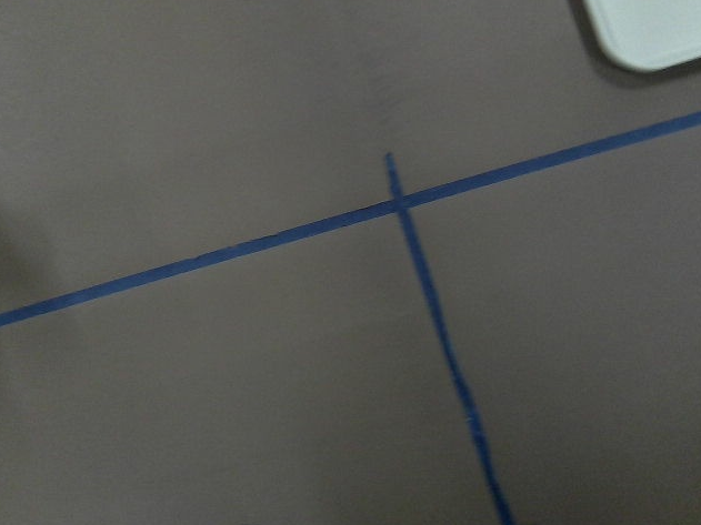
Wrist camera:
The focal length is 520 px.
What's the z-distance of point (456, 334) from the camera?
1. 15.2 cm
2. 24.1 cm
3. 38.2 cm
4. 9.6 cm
3
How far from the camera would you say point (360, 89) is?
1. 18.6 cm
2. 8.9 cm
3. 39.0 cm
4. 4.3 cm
3
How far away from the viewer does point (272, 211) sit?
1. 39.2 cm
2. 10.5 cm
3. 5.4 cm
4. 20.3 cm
1
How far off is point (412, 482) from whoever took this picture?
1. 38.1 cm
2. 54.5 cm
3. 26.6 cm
1
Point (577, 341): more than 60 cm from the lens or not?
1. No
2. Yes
1
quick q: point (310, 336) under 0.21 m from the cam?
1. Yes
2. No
2
